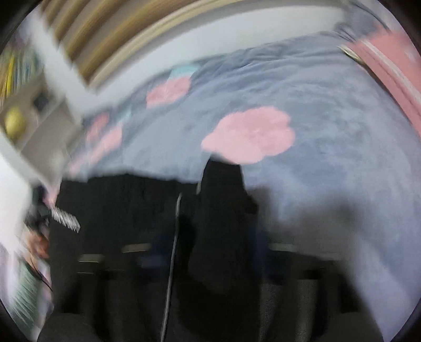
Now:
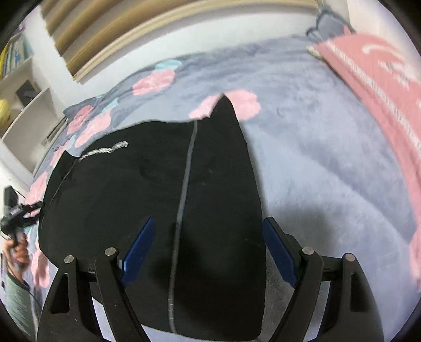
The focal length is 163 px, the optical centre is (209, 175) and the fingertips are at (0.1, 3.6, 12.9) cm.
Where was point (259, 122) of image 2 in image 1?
[292, 163]
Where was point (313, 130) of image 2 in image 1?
[363, 179]
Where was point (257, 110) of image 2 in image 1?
[290, 142]
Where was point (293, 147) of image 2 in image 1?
[335, 211]
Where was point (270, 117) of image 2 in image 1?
[307, 154]
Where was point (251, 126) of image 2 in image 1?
[282, 170]
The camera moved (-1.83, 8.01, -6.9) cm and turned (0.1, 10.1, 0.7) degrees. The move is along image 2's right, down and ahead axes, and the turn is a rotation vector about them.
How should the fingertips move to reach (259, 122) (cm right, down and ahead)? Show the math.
Same point in image 1: (292, 163)
Lens distortion: too large to triangulate
Depth by eye ≈ 27.9 cm
Right of the camera ≈ 9.2 cm
Down from the camera ≈ -9.8 cm
Offset = (right, down, depth) - fingertips = (9.2, -9.8, 27.9) - (0.1, 3.6, 12.9) = (9.1, -13.4, 15.0) cm
Is that point where the fingertips would close? no
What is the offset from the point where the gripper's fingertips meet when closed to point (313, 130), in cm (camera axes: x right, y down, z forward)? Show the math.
Same point in image 1: (363, 179)
Lens distortion: too large to triangulate
Depth by eye ≈ 23.2 cm
Right of the camera ≈ 18.1 cm
Down from the camera ≈ -7.7 cm
Offset = (right, down, depth) - fingertips = (18.1, -7.7, 23.2) - (0.1, 3.6, 12.9) = (18.0, -11.3, 10.3) cm
Is that point where the fingertips would close? no
